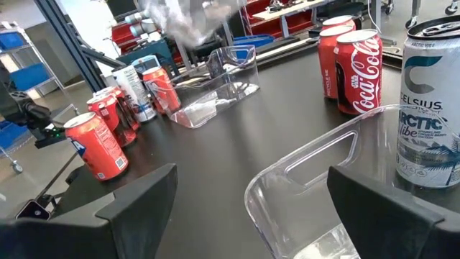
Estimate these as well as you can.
If this scene were split into depth-ordered layers for compositing, would the layer for the red soda can near (329, 34) sit below the layer for the silver can near (428, 151)? Yes.
In Hebrew reading order, which of the silver can near (428, 151) or the red soda can near (329, 34) would be read last? The red soda can.
If the two vertical halves of the frame changed places, would the silver can near (428, 151) be found to the right of the centre line? No.
After mirroring the image top-to-bottom, is the red soda can near (329, 34) on the left or right side? Right.
